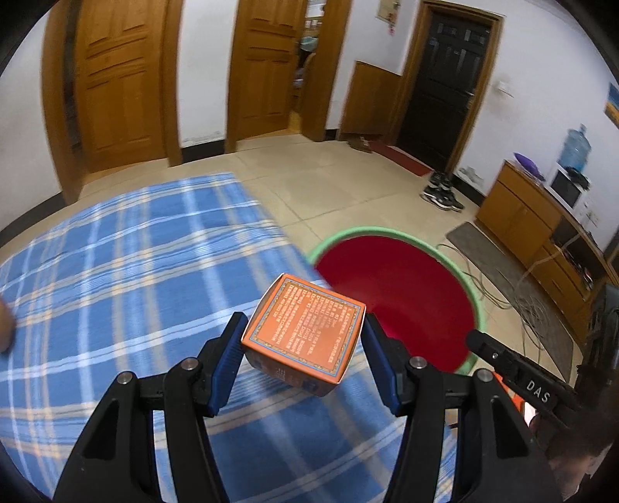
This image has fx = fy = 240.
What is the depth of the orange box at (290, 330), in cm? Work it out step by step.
Physical size ≈ 4.9 cm
Edges: (252, 315), (352, 354)
Size in the image = √((352 - 252)² + (354 - 315)²) = 107 px
Depth = focal length × physical size / size in the image = 240 × 4.9 / 107 = 11.0 cm
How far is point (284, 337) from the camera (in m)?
0.100
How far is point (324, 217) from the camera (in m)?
1.262
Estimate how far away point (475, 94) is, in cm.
143.0
